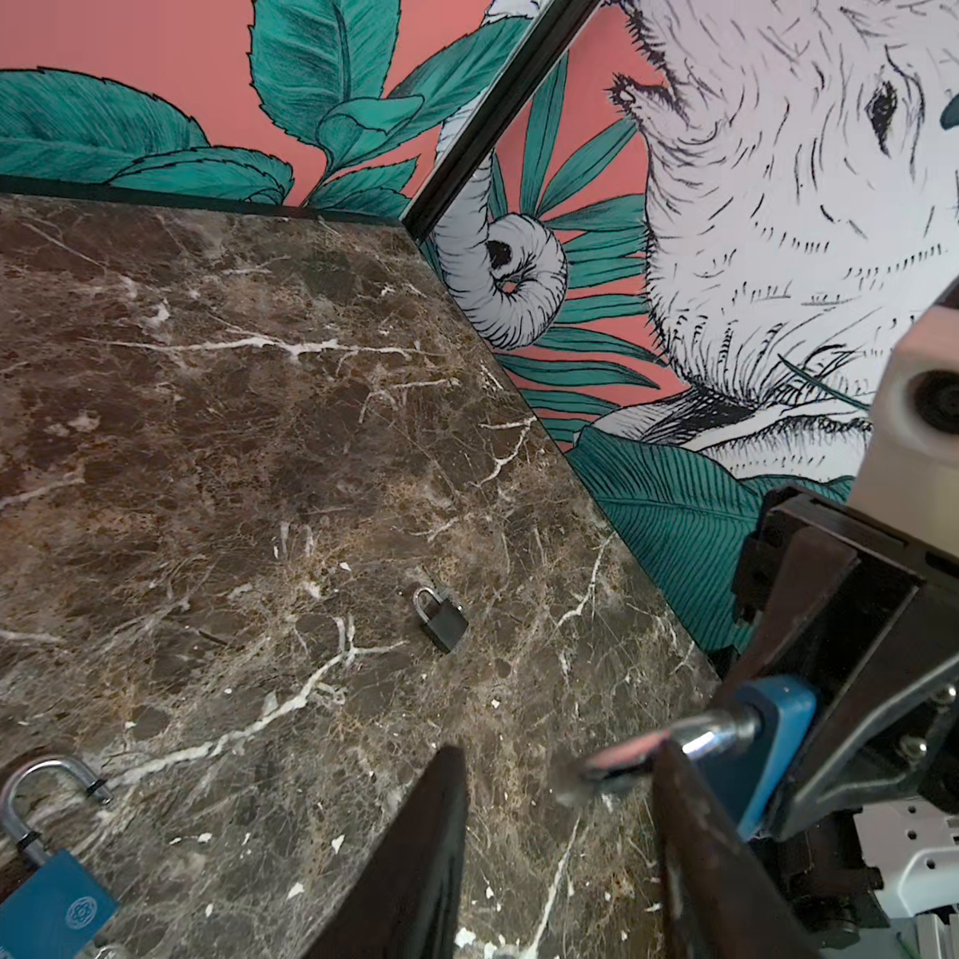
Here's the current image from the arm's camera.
1. What advance is still needed to bring the fingertips level with the small black padlock at (443, 621)? Don't use digits.
Two hundred sixty-seven millimetres
2. Please say if the small black padlock at (443, 621) is on the left or right of the tool.
Left
